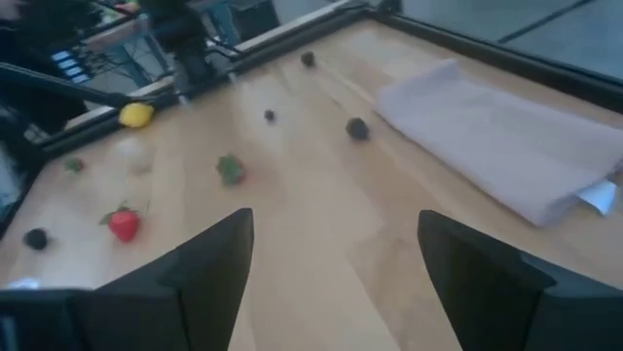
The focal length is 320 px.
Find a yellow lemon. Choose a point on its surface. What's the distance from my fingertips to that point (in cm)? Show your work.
Where the fingertips would meet: at (340, 229), depth ≈ 10.9 cm
Yellow lemon: at (137, 112), depth ≈ 59.1 cm
Ahead = object depth - fingertip depth = 59.1 - 10.9 = 48.2 cm
Right of the fingertips ≈ -33.4 cm
Down from the fingertips ≈ -13.7 cm
Total distance = √(ahead² + right² + down²) = √(48.2² + (-33.4)² + (-13.7)²) = 60.2 cm
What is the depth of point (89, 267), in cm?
35.7
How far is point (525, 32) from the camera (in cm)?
207.5
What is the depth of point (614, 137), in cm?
24.8
